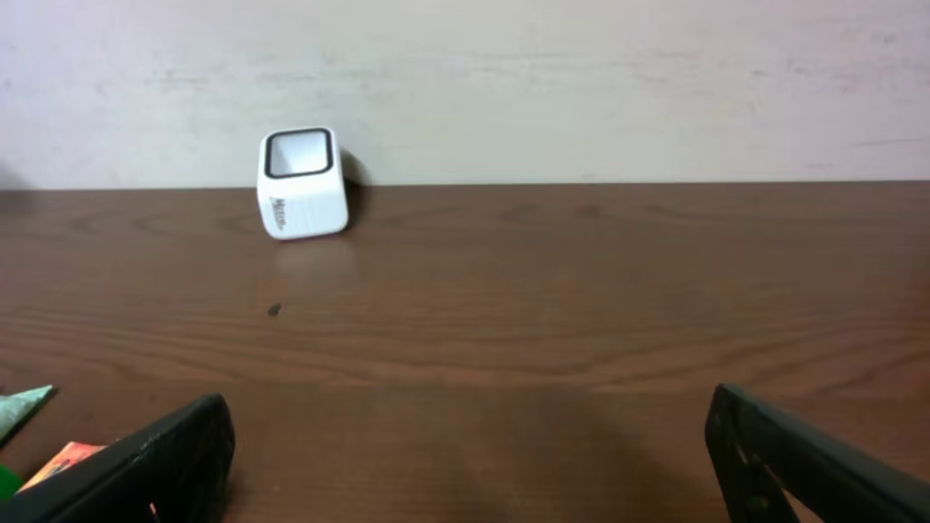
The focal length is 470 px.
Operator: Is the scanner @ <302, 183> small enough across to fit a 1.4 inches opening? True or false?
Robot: false
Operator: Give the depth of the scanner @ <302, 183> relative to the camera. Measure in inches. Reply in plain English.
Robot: The camera sees the scanner @ <302, 183> at a depth of 18.7 inches.
